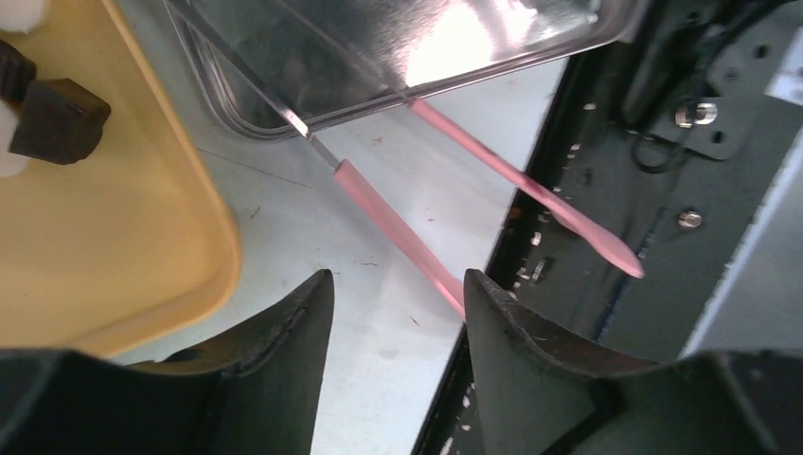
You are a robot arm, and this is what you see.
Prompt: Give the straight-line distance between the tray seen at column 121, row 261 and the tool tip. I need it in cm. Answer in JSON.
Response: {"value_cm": 12.5}

